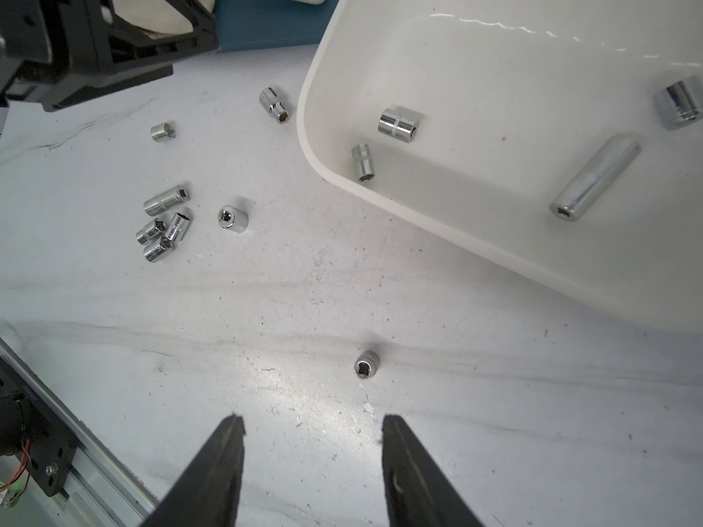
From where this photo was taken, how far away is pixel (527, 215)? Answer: It's roughly 21.3 cm from the lens.
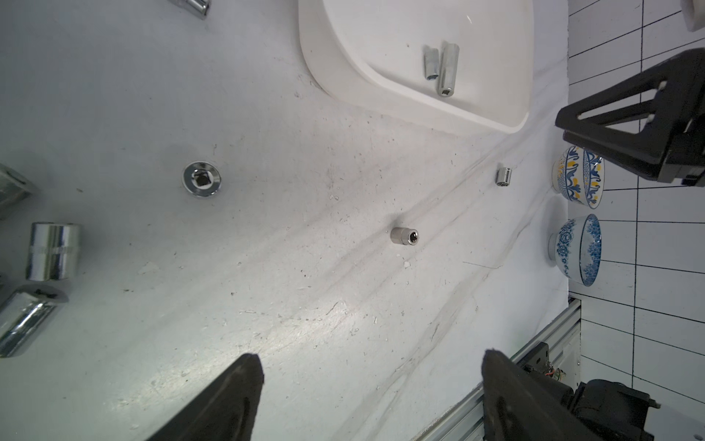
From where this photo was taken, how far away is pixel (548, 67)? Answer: It's roughly 44.1 cm from the lens.
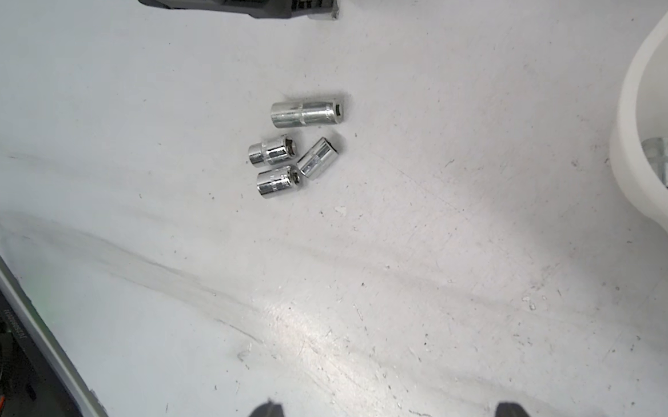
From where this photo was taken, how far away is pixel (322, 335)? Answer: It's roughly 25.3 cm from the lens.
